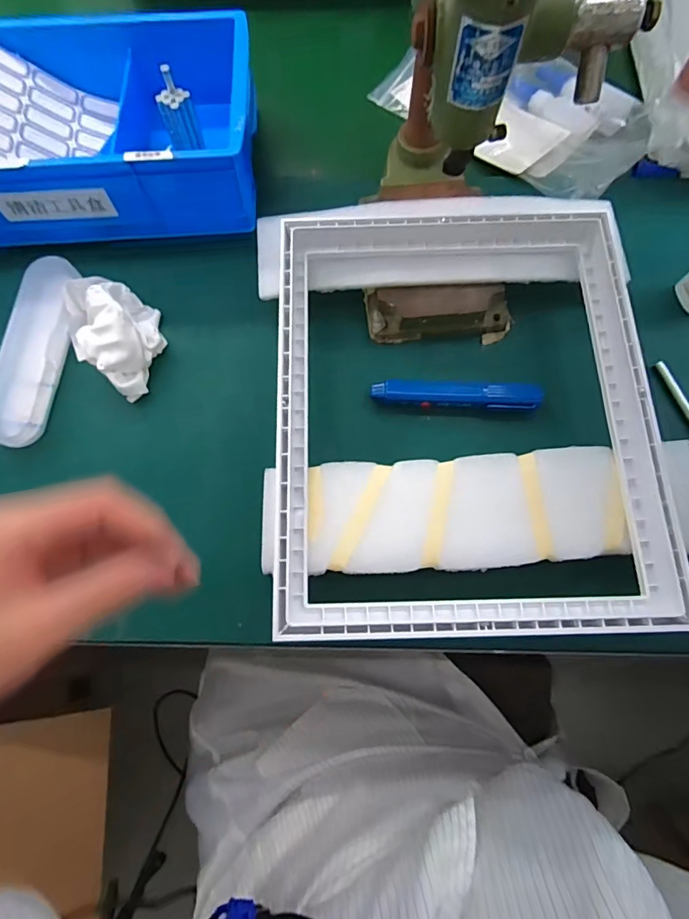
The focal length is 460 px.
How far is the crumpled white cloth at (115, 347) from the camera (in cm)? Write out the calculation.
Edge pixels: (123, 284), (124, 397)
Physical span across the line of sight ~ 10.0 cm
Span in the image = sqrt((124 - 123)**2 + (397 - 284)**2) = 113 px
Distance = focal length * physical span / span in the image = 460 * 10.0 / 113 = 40.7 cm
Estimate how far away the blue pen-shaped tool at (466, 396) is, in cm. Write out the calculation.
Edge pixels: (369, 393), (543, 398)
Physical span across the line of sight ~ 15.0 cm
Span in the image = sqrt((543 - 369)**2 + (398 - 393)**2) = 174 px
Distance = focal length * physical span / span in the image = 460 * 15.0 / 174 = 39.7 cm
